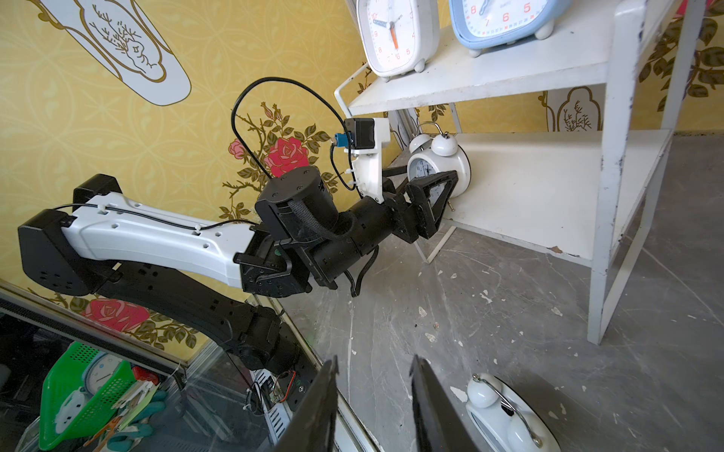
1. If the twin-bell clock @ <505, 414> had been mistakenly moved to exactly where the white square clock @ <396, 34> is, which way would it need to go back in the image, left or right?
right
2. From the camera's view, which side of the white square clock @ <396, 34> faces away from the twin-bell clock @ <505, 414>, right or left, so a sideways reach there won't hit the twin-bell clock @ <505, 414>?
left
